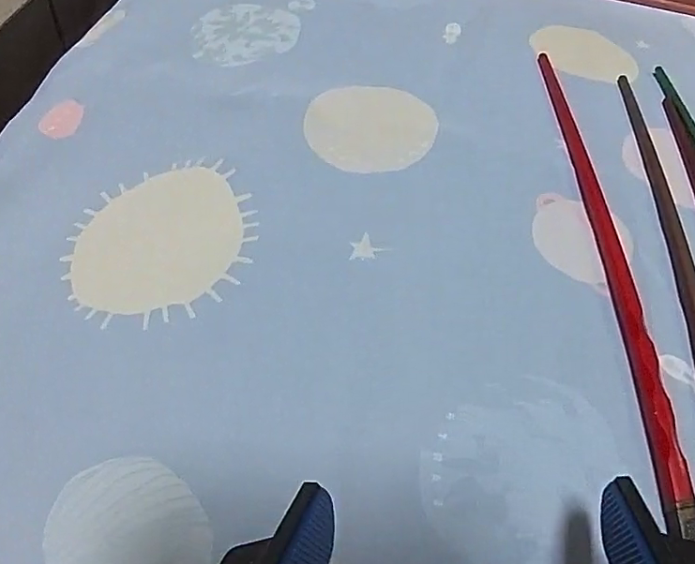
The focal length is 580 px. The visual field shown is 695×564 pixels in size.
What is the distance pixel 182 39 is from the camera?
0.249 m

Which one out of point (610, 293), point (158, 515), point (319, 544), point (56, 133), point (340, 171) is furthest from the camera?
point (56, 133)

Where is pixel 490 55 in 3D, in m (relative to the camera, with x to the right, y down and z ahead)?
(0.059, -0.102, 0.238)

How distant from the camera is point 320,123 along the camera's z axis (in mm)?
210

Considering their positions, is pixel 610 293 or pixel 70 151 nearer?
pixel 610 293

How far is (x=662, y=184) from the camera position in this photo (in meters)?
0.189

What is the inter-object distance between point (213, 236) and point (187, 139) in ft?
0.170

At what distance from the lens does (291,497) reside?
0.132 metres

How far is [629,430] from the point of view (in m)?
0.136

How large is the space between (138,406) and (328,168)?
3.91 inches

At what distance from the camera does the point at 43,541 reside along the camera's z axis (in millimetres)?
126

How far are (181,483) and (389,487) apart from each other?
5.2 cm

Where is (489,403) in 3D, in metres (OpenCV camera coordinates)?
(0.036, 0.031, 0.143)

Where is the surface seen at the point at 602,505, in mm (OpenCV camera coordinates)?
(54, 48, 109)

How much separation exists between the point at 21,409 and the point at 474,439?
5.10 inches

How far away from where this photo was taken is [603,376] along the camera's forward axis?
0.146m

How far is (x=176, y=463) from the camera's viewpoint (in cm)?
13.8

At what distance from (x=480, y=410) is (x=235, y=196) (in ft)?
0.347

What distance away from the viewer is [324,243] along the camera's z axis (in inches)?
6.95

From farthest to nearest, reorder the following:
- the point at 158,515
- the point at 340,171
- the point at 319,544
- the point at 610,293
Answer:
the point at 340,171
the point at 610,293
the point at 158,515
the point at 319,544

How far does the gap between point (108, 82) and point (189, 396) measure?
0.525 feet

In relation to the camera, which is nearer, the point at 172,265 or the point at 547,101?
the point at 172,265
